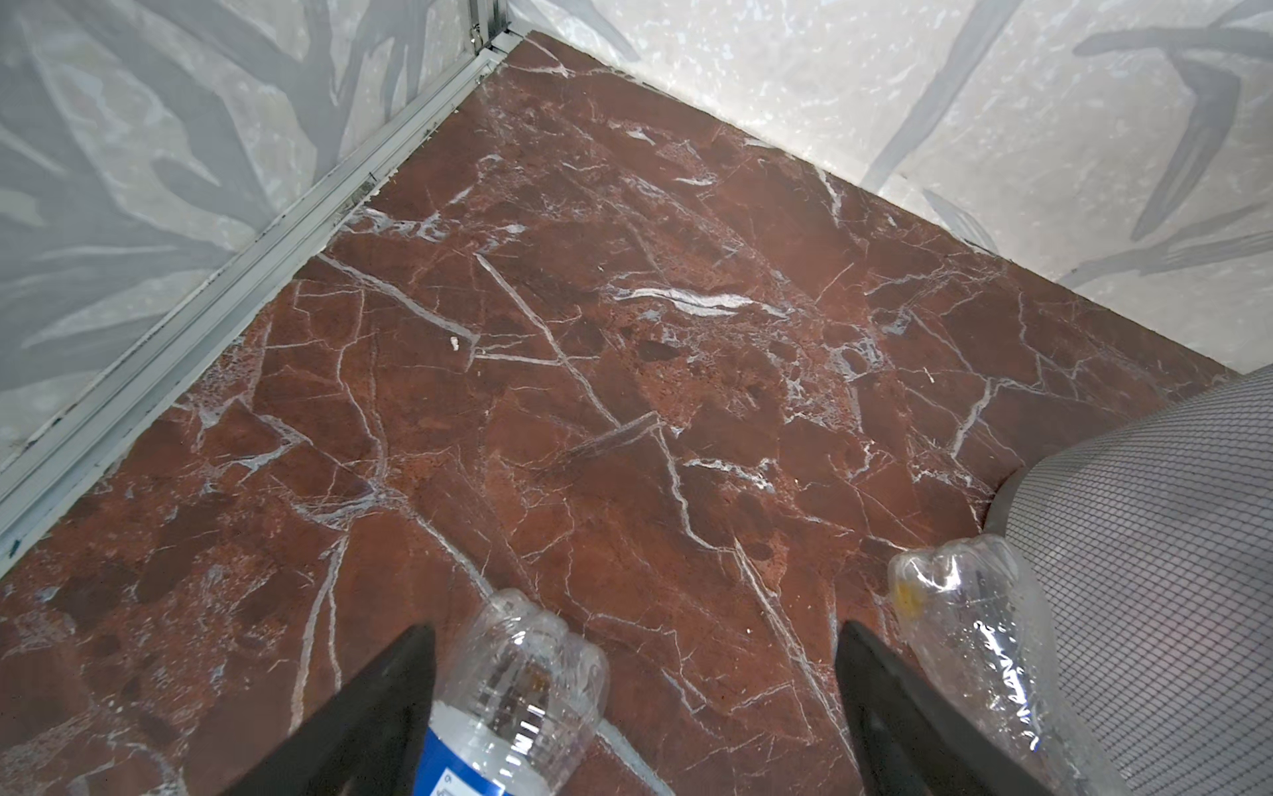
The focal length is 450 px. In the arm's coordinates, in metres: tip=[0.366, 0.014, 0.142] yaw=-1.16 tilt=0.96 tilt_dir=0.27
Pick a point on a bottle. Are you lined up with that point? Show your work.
Bottle: pixel (519, 703)
Going straight down, the gripper lands at: (582, 651)
Offset right in the image ≈ -0.023 m
Offset up in the image ≈ -0.014 m
Image right, in the arm's axes = (cos(yaw), sin(yaw)) = (cos(-1.16), sin(-1.16)) = (0.399, -0.917)
Image up, in the arm's axes = (-sin(yaw), cos(yaw)) = (0.917, 0.399)
Move = offset right * image right + offset up * image up = -0.023 * (0.399, -0.917) + (-0.014) * (0.917, 0.399) = (-0.022, 0.016) m
New position = tip + move = (0.366, 0.014) + (-0.022, 0.016) = (0.344, 0.030) m
Distance to move = sqrt((-0.022)^2 + 0.016^2) = 0.027 m
Lined up (within 0.02 m)? 0.027 >= 0.02, so no
